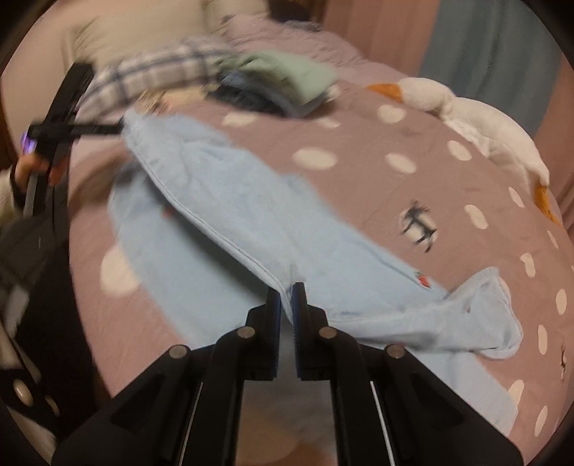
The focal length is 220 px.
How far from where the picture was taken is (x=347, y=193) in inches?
12.15

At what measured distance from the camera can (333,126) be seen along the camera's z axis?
45.1 cm

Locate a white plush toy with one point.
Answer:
[477, 122]

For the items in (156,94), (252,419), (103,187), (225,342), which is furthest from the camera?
(156,94)

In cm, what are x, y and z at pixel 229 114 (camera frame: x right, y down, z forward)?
(-13.2, -27.2, 43.2)

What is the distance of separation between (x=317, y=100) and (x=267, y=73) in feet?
0.51

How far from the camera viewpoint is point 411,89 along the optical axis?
52.6cm

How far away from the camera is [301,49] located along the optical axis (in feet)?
2.40

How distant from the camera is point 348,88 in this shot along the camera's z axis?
0.51m

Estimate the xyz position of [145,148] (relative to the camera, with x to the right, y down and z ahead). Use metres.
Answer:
(-0.155, -0.094, 0.190)

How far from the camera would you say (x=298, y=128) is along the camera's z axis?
16.69 inches

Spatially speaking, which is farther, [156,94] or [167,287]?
[156,94]

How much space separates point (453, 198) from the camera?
34.7 centimetres

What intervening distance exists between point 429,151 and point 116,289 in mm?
605

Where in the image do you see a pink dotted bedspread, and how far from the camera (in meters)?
(359, 143), 0.416 meters

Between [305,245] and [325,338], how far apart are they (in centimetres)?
10.5

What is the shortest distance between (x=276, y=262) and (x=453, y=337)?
0.17m

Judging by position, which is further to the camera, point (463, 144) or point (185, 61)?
point (185, 61)

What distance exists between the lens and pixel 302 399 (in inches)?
5.48
